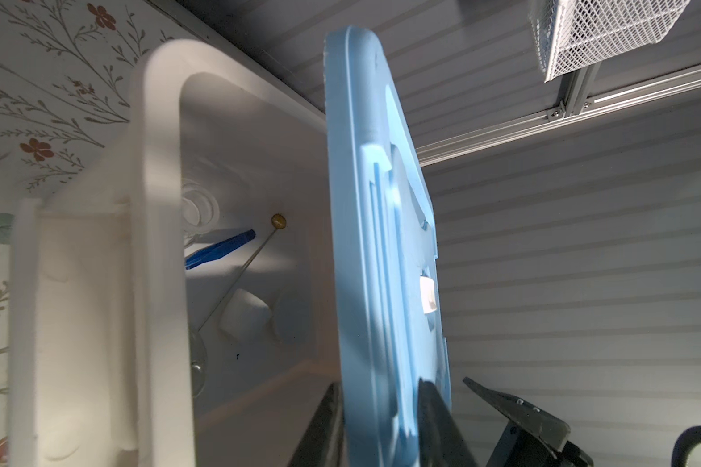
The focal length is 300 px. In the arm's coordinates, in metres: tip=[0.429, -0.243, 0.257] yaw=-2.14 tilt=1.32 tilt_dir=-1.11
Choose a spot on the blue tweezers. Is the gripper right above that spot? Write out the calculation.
Blue tweezers: at (221, 252)
Where the gripper would land: (32, 408)
Gap right in the picture ≈ 0.085 m
Gap up in the picture ≈ 0.130 m
Picture right, in the arm's axes = (cos(yaw), sin(yaw)) = (cos(-2.14), sin(-2.14)) = (-0.539, -0.842)
Picture up, in the arm's axes = (-sin(yaw), cos(yaw)) = (0.842, -0.539)
Move = gap right · picture right + gap up · picture up = 0.085 · (-0.539, -0.842) + 0.130 · (0.842, -0.539) = (0.064, -0.142) m
New position = tip + move = (0.429, -0.243) + (0.064, -0.142) = (0.493, -0.385) m
Distance to move = √(0.064² + (-0.142)²) = 0.156 m
Lined up (within 0.02 m)? 0.156 ≥ 0.02, so no
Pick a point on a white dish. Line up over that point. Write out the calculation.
White dish: at (244, 317)
Where the gripper would land: (32, 408)
Gap right in the picture ≈ 0.116 m
Gap up in the picture ≈ 0.073 m
Picture right, in the arm's axes = (cos(yaw), sin(yaw)) = (cos(-2.14), sin(-2.14)) = (-0.539, -0.842)
Picture up, in the arm's axes = (-sin(yaw), cos(yaw)) = (0.842, -0.539)
Move = gap right · picture right + gap up · picture up = 0.116 · (-0.539, -0.842) + 0.073 · (0.842, -0.539) = (-0.001, -0.137) m
New position = tip + move = (0.429, -0.243) + (-0.001, -0.137) = (0.428, -0.380) m
Distance to move = √((-0.001)² + (-0.137)²) = 0.137 m
Lined up already (within 0.02 m)? 0.137 ≥ 0.02, so no
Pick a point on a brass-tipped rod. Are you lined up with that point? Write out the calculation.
Brass-tipped rod: at (248, 261)
Where the gripper would land: (32, 408)
Gap right in the picture ≈ 0.124 m
Gap up in the picture ≈ 0.136 m
Picture right, in the arm's axes = (cos(yaw), sin(yaw)) = (cos(-2.14), sin(-2.14)) = (-0.539, -0.842)
Picture up, in the arm's axes = (-sin(yaw), cos(yaw)) = (0.842, -0.539)
Move = gap right · picture right + gap up · picture up = 0.124 · (-0.539, -0.842) + 0.136 · (0.842, -0.539) = (0.048, -0.178) m
New position = tip + move = (0.429, -0.243) + (0.048, -0.178) = (0.477, -0.421) m
Distance to move = √(0.048² + (-0.178)²) = 0.184 m
Lined up (within 0.02 m)? 0.184 ≥ 0.02, so no
